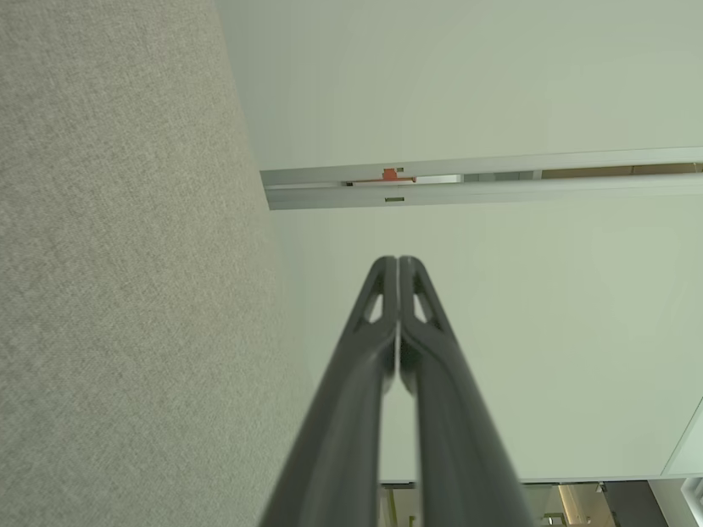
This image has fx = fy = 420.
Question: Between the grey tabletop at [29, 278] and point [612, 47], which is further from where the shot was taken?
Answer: Point [612, 47].

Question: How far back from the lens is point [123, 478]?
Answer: 219mm.

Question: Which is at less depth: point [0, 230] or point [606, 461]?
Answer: Point [0, 230].

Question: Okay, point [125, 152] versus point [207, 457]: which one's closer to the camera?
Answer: Point [125, 152].

